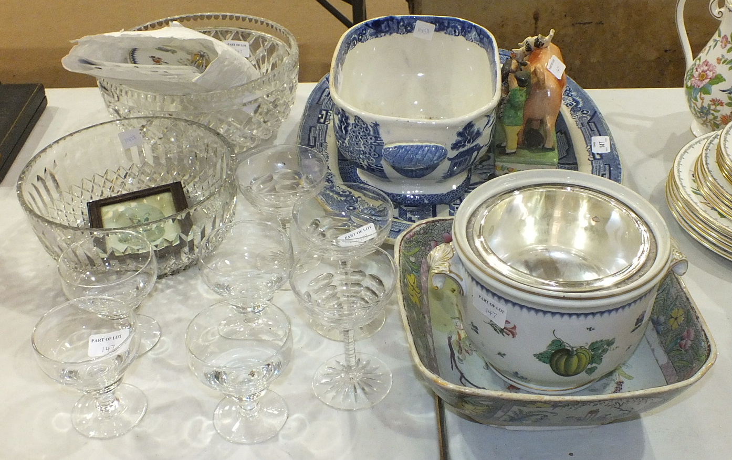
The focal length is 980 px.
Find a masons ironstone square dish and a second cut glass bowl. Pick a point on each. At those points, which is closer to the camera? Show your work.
Masons ironstone square dish: at (526, 410), depth ≈ 82.2 cm
Second cut glass bowl: at (131, 172), depth ≈ 113.9 cm
Depths: 82.2 < 113.9
Closer: masons ironstone square dish
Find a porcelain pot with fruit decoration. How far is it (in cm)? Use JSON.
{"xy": [555, 275], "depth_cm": 88.9}
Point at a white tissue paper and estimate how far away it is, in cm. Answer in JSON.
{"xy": [161, 60], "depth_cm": 113.5}
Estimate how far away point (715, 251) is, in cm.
101.4
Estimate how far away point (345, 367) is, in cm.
94.8
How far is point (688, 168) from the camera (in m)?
1.066
